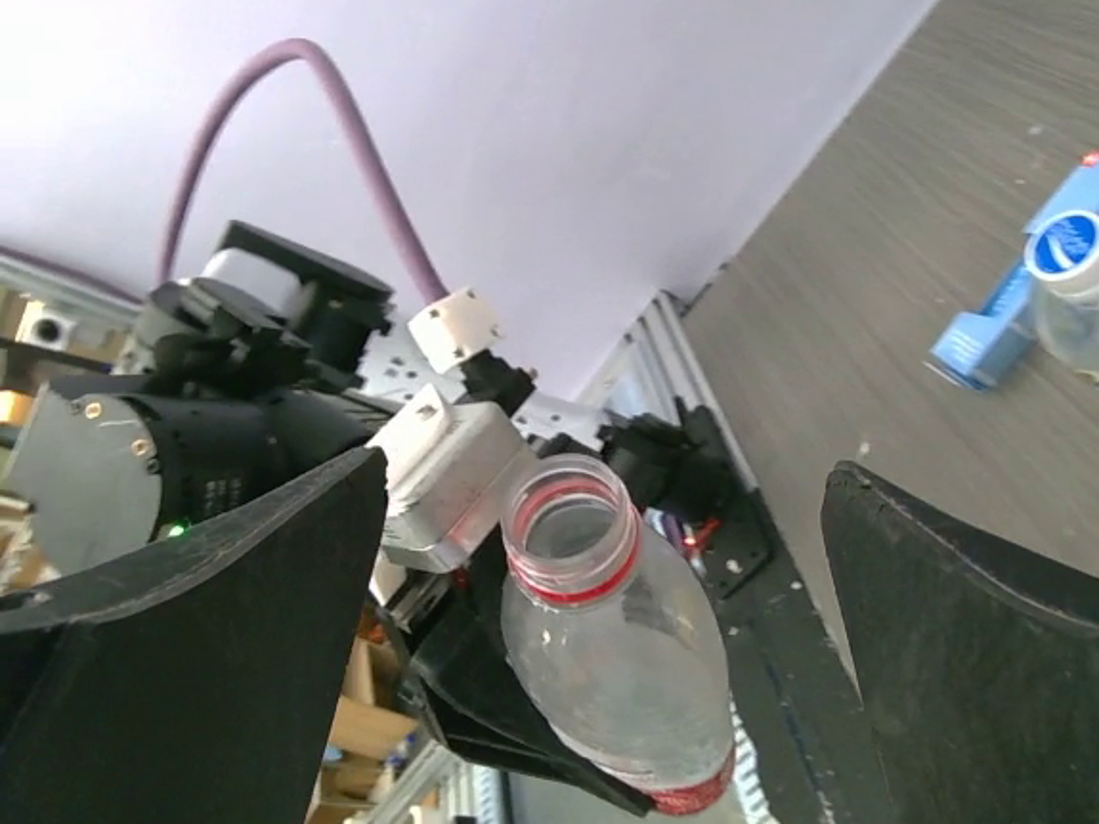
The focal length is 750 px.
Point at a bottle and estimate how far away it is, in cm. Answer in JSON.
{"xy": [608, 628], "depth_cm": 18.5}
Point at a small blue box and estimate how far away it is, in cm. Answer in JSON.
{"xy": [983, 345], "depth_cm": 48.6}
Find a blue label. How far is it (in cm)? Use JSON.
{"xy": [1067, 239], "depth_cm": 27.8}
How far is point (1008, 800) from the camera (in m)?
0.08
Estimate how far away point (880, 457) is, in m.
0.56
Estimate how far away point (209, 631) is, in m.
0.08
